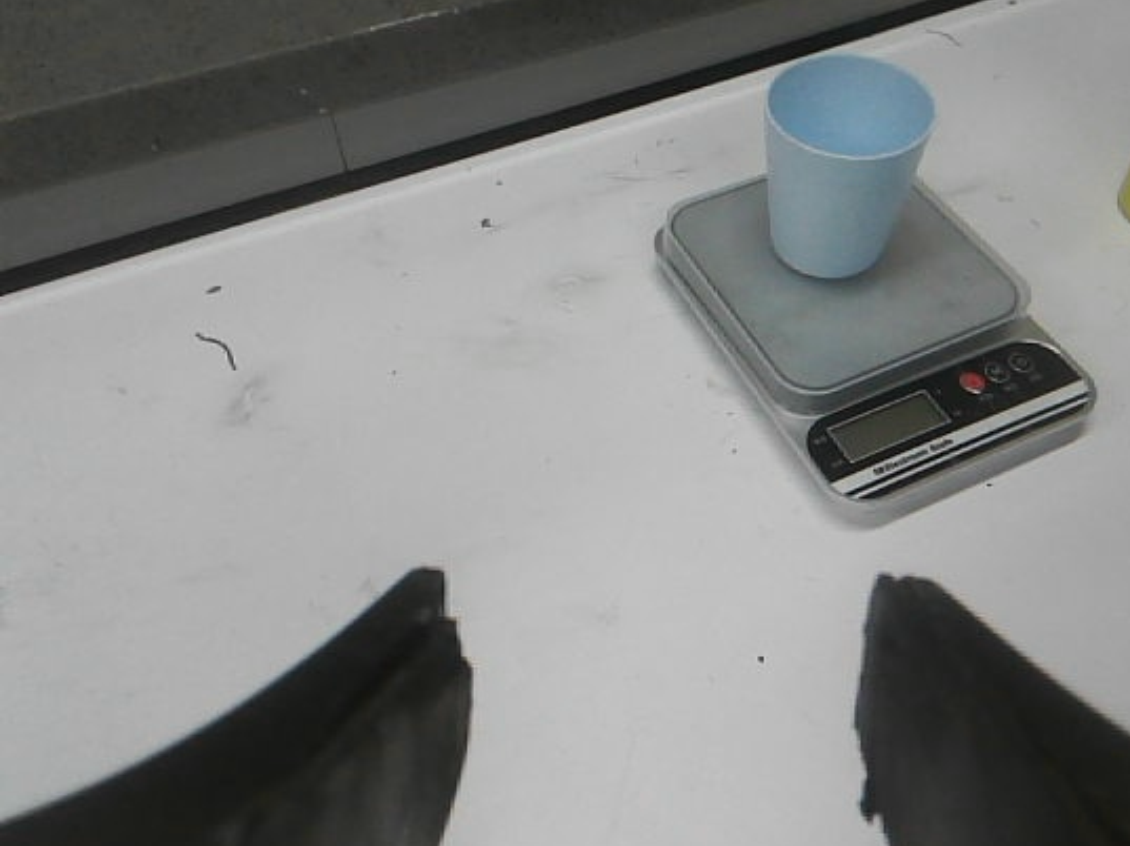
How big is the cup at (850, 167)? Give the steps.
Actual size ≈ 10.0 cm
Edge pixels: (850, 55), (850, 274)
Size in the image = 274 - 55 = 219 px
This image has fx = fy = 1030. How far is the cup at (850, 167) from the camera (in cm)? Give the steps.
Distance = focal length · actual size / size in the image = 1030 · 10.0 / 219 = 47.0 cm
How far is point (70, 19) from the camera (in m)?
0.532
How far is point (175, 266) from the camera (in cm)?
55.5
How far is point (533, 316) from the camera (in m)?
0.537
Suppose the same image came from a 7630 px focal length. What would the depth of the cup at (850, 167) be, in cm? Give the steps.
Distance = focal length · actual size / size in the image = 7630 · 10.0 / 219 = 348.4 cm
